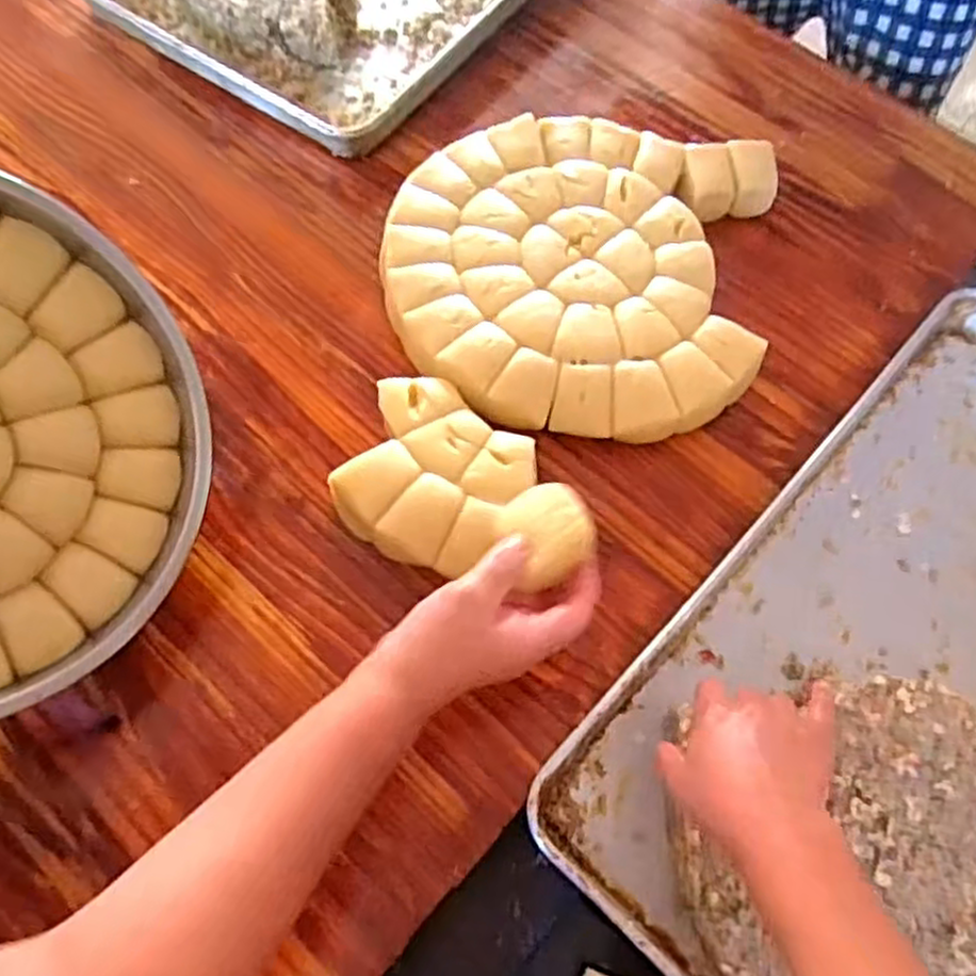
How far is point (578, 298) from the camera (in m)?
0.65
